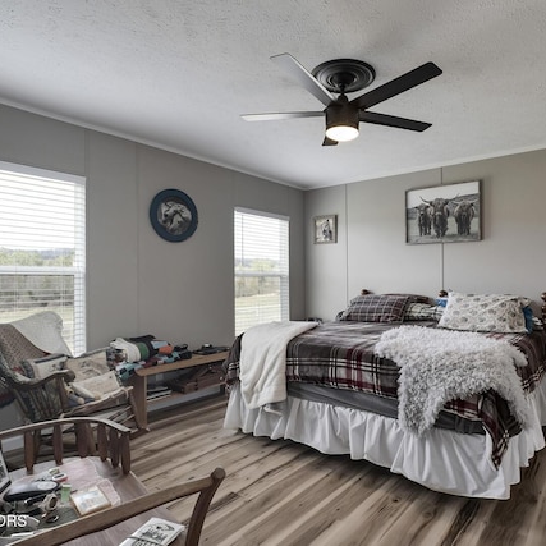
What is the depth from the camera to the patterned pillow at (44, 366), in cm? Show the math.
Opposite edges: (22, 369), (68, 359)
Physical size across the line of sight ≈ 31.4 cm
Apparent size = √((68 − 22)² + (369 − 359)²) = 47 px
Focal length ≈ 400 px
Distance from the camera = focal length × physical size / apparent size = 400 × 31.4 / 47 = 267.2 cm
